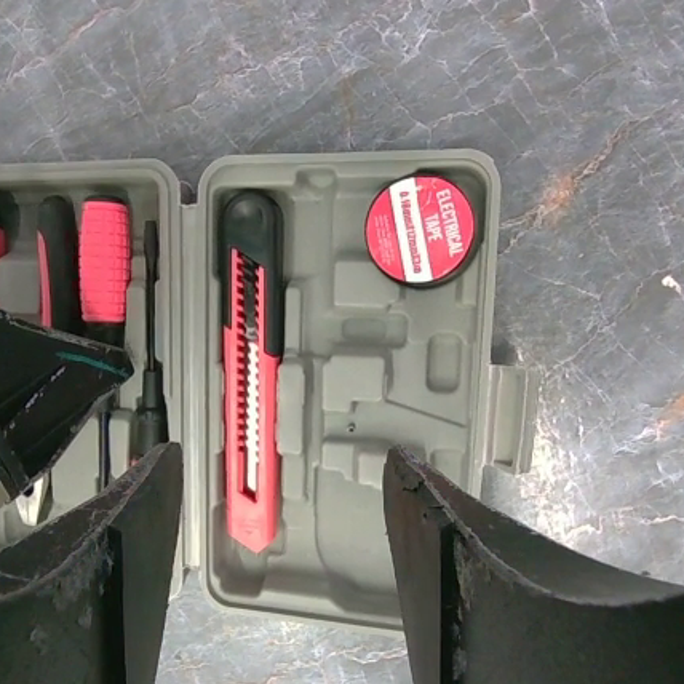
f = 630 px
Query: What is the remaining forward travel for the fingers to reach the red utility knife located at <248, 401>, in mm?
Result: 89
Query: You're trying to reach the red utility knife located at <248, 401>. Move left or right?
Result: left
